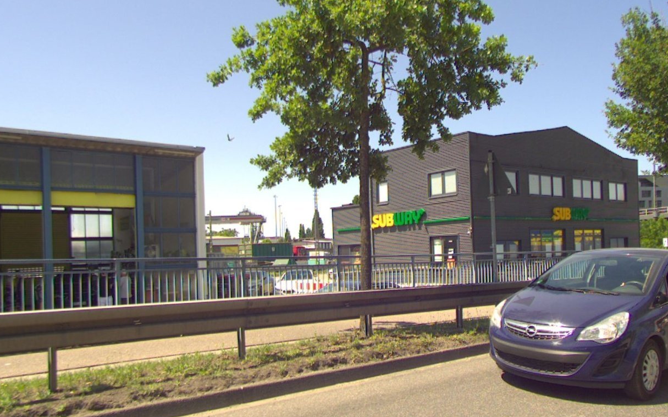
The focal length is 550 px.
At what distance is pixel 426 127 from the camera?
9.38 meters

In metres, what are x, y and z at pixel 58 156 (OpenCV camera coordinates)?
(-9.36, -1.70, 18.66)

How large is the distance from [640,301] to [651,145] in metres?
10.8

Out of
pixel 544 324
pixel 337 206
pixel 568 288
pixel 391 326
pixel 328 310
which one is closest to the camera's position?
pixel 544 324

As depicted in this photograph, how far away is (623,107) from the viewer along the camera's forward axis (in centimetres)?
1664

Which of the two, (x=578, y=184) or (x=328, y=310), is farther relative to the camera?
(x=578, y=184)

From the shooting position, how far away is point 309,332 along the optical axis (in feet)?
28.7

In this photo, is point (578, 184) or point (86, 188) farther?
point (578, 184)

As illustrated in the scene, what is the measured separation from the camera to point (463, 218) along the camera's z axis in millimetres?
25918

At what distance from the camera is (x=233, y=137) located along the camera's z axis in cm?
2782

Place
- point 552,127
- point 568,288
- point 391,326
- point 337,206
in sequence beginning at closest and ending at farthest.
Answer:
point 568,288
point 391,326
point 552,127
point 337,206

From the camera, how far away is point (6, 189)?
1762cm

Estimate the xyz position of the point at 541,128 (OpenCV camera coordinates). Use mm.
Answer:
(11098, -4061, 29548)

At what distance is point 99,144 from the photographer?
19.1 meters

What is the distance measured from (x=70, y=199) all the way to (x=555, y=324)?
1765cm

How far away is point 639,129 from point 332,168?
9.61 m

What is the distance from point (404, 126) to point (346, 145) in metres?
1.08

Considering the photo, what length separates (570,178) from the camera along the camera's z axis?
102ft

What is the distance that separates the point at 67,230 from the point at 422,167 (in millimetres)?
18589

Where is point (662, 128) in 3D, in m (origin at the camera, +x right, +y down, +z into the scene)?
(8.30, -1.94, 13.98)

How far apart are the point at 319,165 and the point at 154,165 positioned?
46.9 feet

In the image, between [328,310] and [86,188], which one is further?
[86,188]

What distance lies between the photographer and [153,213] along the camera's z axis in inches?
985
